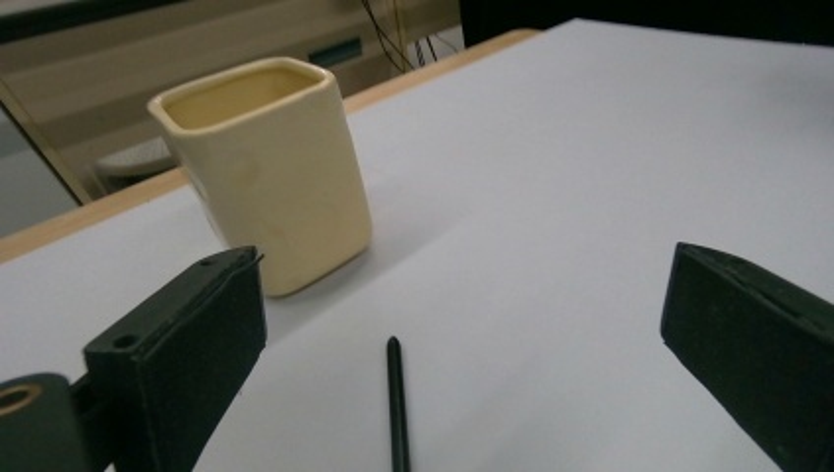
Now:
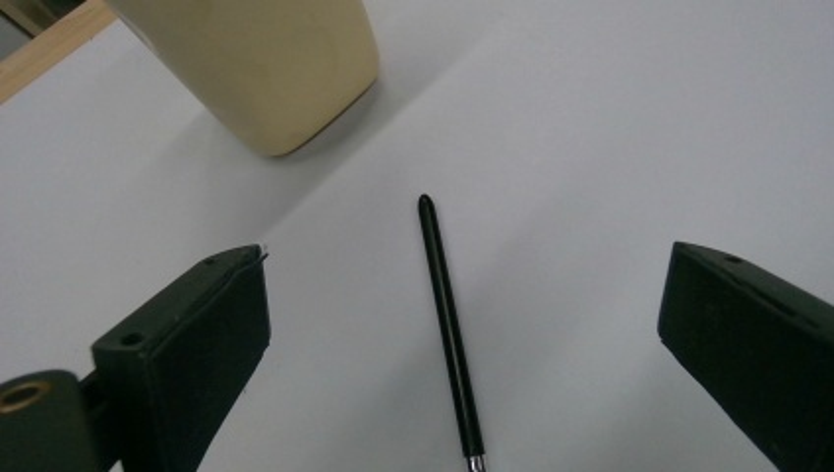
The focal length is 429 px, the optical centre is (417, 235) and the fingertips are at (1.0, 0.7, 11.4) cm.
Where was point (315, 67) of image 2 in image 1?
[320, 230]
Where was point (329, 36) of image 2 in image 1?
[335, 209]
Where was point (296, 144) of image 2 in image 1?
[292, 289]
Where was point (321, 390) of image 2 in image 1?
out of view
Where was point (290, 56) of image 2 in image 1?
[303, 218]
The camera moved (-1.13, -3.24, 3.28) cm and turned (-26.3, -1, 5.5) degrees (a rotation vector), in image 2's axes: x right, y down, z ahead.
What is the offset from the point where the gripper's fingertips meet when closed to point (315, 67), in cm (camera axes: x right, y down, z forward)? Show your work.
Match in image 1: (320, 230)
Lens distortion: small
Corrected for the turn = (320, 230) rotated by (26.3, 1, -5.5) degrees = (307, 28)
Shift in y = 28 - 67 = -39 px
Pixels from centre = 28 - 235 = -207 px
Depth = (focal length * move down - pixels from centre * move ahead) / shift = (429 * (-3.24) - (-207) * 3.28) / (-39) = (-1389.96 - (-678.96)) / (-39) = -711 / (-39) = 18.2 cm
Right of the camera = (x - centre x) * depth / focal length = (315 - 417) * 18.2 / 429 = -4.3 cm
Down from the camera = (y - centre y) * depth / focal length = (67 - 235) * 18.2 / 429 = -7.1 cm
From the fingertips = (right, down, depth) - fingertips = (-4.3, -7.1, 18.2) - (1.0, 0.7, 11.4) = (-5.3, -7.8, 6.8) cm
Between the fingers? no
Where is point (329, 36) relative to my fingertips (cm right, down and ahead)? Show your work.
Match in image 1: (335, 209)
Lens distortion: small
Corrected for the turn = (335, 209) rotated by (26.3, 1, -5.5) degrees = (319, 0)
Shift in y = 0 - 36 = -36 px
Pixels from centre = 0 - 235 = -235 px
Depth = (focal length * move down - pixels from centre * move ahead) / shift = (429 * (-3.24) - (-235) * 3.28) / (-36) = (-1389.96 - (-770.8)) / (-36) = -619.16 / (-36) = 17.2 cm
Right of the camera = (x - centre x) * depth / focal length = (329 - 417) * 17.2 / 429 = -3.5 cm
Down from the camera = (y - centre y) * depth / focal length = (36 - 235) * 17.2 / 429 = -8.0 cm
From the fingertips = (right, down, depth) - fingertips = (-3.5, -8.0, 17.2) - (1.0, 0.7, 11.4) = (-4.5, -8.7, 5.8) cm
Between the fingers? no
